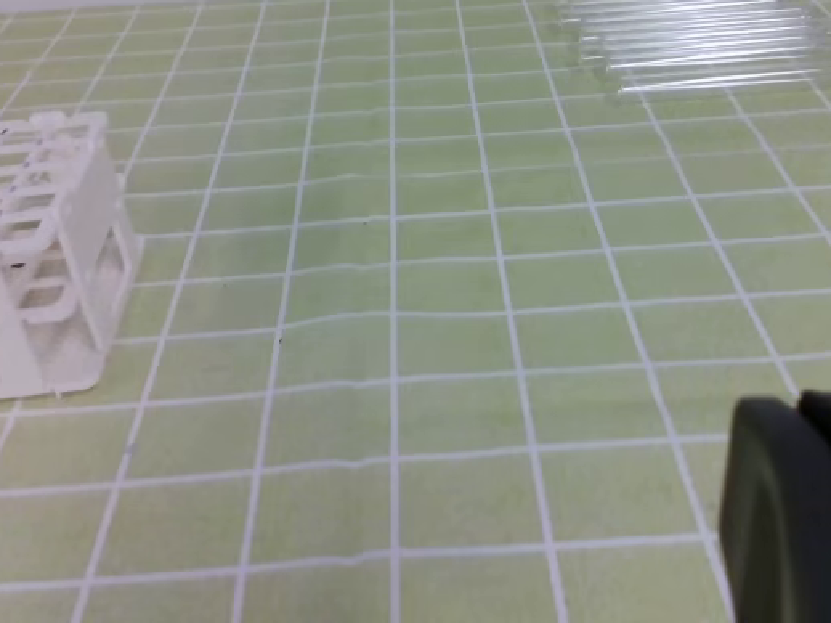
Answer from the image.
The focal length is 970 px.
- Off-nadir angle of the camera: 53 deg
